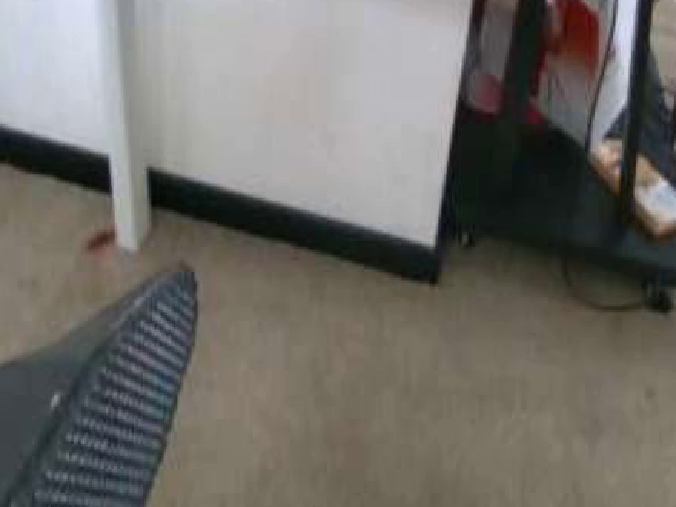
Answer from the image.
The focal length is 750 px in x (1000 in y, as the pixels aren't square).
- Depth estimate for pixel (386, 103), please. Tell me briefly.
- 101.4 cm or so.
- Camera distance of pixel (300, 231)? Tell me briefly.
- Roughly 112.9 cm from the viewpoint.
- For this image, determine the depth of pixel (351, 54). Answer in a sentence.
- I'd say 99.4 cm.
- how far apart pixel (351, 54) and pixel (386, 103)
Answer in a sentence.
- It comes to 7.0 cm.
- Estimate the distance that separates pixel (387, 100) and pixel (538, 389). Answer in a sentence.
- The distance is about 36.5 cm.
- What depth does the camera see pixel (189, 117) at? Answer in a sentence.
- The depth is 109.1 cm.
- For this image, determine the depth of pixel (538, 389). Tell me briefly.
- 101.5 cm, roughly.
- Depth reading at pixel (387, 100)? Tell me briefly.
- Close to 101.3 cm.
